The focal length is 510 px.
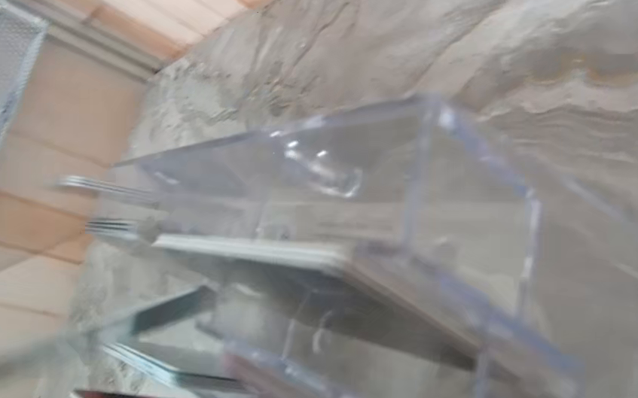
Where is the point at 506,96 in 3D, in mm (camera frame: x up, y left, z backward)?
(37, -71, -185)

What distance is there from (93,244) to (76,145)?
5.98 inches

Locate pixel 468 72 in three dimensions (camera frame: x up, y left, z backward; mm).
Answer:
(50, -63, -205)

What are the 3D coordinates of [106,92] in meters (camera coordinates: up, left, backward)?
(0.145, 0.299, -0.736)

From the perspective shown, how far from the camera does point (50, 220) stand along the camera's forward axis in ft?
2.331

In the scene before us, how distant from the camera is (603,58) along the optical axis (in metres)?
0.156

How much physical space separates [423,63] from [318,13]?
133 mm

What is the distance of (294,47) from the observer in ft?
1.157

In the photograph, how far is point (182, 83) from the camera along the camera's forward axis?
562mm

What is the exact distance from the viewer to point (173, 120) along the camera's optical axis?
540 mm

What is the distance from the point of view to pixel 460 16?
0.219 metres

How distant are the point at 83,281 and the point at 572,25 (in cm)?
60.0

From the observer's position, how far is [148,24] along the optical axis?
63.8 centimetres

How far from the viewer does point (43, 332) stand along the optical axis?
2.327ft

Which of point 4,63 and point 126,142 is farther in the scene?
point 126,142

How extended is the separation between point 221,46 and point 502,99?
0.363 m

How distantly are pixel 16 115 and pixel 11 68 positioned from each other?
0.121 meters

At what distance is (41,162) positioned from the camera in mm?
700

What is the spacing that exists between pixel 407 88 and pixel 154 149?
39.1 centimetres
